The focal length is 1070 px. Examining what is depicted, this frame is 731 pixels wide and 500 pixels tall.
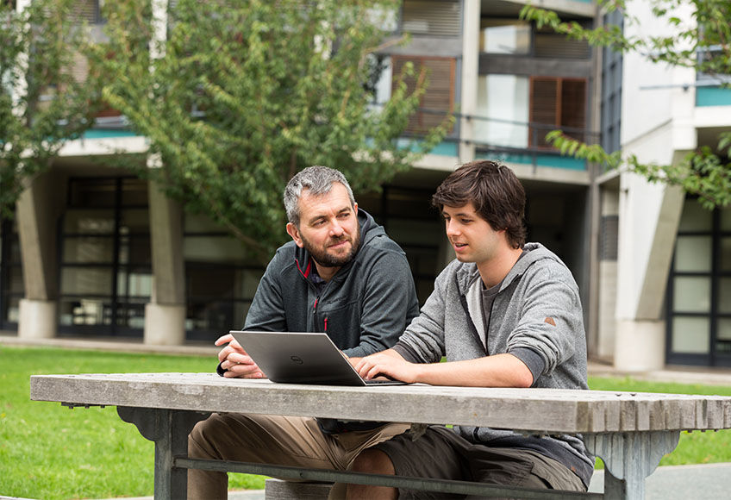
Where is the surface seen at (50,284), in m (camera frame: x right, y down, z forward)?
(-8.82, 0.95, 30.02)

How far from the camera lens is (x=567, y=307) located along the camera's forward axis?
10.8 feet

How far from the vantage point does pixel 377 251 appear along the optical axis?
405 centimetres

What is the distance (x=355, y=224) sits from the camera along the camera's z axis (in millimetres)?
4070

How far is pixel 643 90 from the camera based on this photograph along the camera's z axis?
22.7 metres

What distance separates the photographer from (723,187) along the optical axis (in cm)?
1035

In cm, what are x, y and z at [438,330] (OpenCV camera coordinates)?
(26, 28, 376)

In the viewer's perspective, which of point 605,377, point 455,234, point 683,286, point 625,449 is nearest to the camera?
point 625,449

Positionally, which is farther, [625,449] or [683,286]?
[683,286]

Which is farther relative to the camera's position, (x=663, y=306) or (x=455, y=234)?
(x=663, y=306)

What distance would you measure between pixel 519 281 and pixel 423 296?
83.9ft

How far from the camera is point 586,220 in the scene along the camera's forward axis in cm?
2717

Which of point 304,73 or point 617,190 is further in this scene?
point 617,190

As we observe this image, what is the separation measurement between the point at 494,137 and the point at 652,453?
24.2m

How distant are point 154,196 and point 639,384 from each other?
1447 centimetres

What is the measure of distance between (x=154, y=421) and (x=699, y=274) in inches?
843

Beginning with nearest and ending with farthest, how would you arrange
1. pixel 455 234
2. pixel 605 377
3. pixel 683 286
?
1. pixel 455 234
2. pixel 605 377
3. pixel 683 286

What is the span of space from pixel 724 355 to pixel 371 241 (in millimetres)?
20763

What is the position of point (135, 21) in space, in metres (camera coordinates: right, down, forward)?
(-4.49, -4.46, 20.97)

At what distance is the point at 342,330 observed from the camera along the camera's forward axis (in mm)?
4090

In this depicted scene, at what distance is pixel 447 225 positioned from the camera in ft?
11.2

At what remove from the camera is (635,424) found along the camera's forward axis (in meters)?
2.55

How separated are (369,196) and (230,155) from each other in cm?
963
